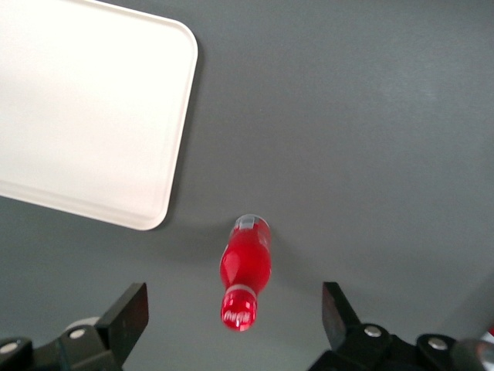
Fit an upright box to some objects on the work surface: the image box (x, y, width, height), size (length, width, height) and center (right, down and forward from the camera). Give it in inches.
1. red bottle: [220, 214, 51, 117], [1.8, 1.7, 7.4], [0.0, 2.8, 12.4] in

